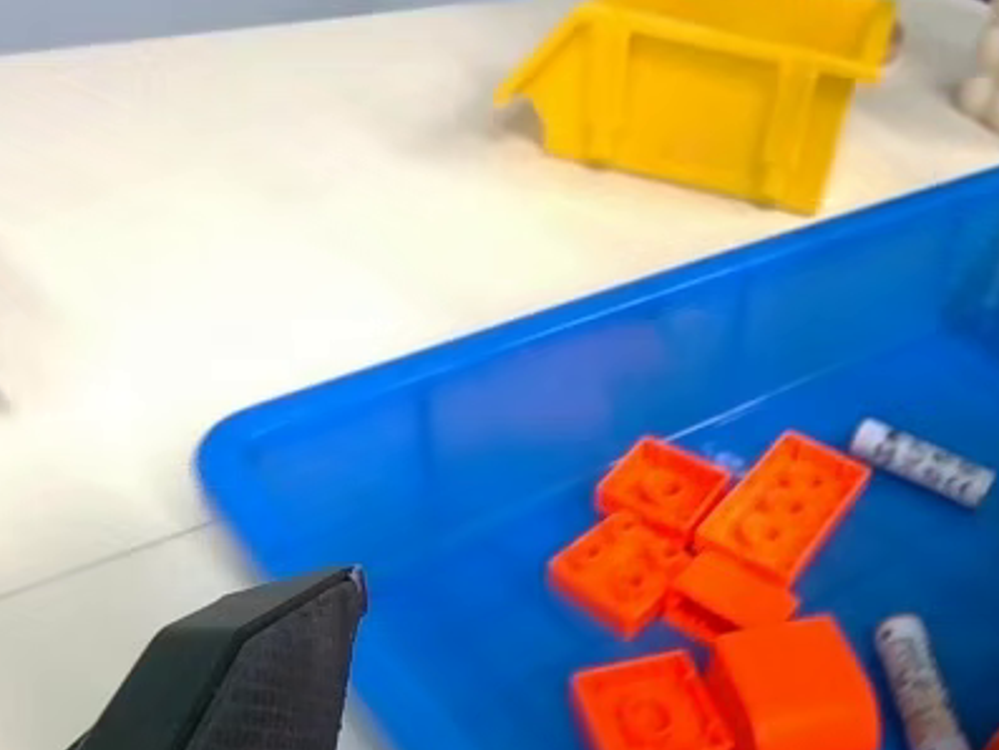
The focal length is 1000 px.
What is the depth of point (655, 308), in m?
0.288
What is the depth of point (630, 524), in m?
0.282
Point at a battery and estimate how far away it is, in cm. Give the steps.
Pixel: (879, 444)
Opposite edges: (854, 433), (987, 492)
Span in pixels = √((987 - 854)² + (492 - 433)²) = 145 px
Actual span ≈ 4.6 cm
Depth = focal length · actual span / span in pixels = 1000 · 4.6 / 145 = 31.7 cm
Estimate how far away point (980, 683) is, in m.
0.268
